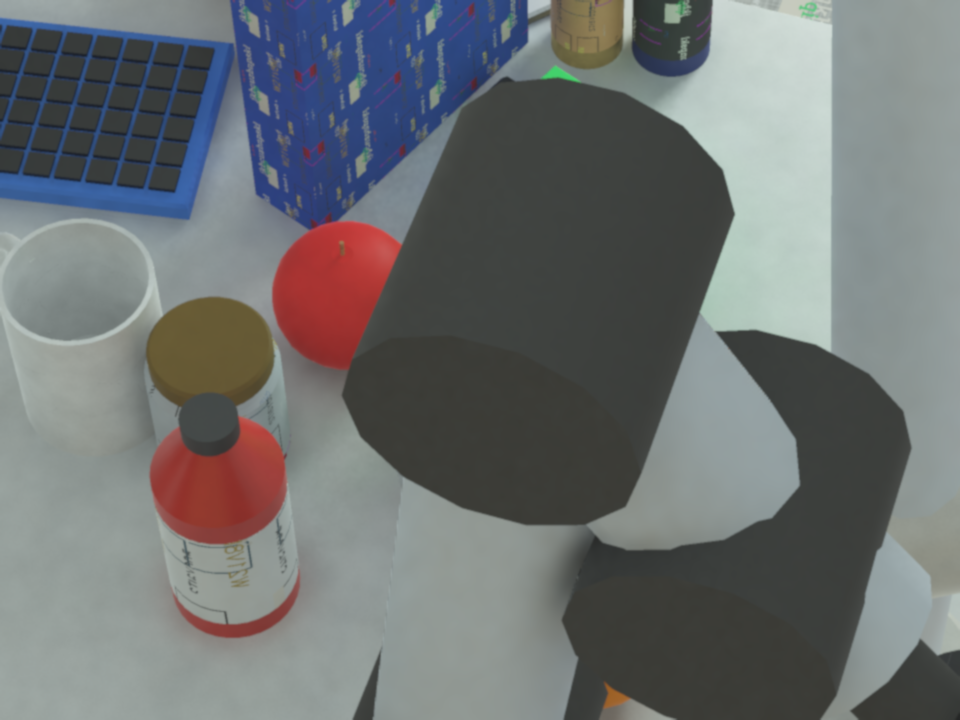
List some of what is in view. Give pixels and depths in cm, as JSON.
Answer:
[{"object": "bottle", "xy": [225, 520], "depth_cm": 153.3}]

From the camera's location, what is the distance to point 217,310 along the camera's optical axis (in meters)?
1.631

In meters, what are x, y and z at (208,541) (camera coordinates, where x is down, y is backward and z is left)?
(0.092, -1.545, 0.138)

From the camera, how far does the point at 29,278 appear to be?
167.0cm

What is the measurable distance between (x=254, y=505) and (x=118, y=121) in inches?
14.34

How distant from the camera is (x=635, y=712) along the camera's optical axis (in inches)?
62.73

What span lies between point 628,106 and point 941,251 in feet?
0.902

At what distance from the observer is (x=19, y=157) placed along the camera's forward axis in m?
1.797

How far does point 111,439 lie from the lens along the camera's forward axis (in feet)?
5.520

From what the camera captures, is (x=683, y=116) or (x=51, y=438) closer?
(x=51, y=438)

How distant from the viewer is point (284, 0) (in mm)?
1618

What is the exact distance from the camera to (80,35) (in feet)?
6.075

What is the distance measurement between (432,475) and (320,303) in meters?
0.587

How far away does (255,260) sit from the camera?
1771 millimetres

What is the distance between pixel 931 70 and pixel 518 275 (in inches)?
11.21

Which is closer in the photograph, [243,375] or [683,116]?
[243,375]

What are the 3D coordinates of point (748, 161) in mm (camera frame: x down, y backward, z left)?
(-118, -1805, -160)

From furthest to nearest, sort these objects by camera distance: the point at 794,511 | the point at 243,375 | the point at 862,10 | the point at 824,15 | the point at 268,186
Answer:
the point at 824,15 → the point at 268,186 → the point at 243,375 → the point at 862,10 → the point at 794,511
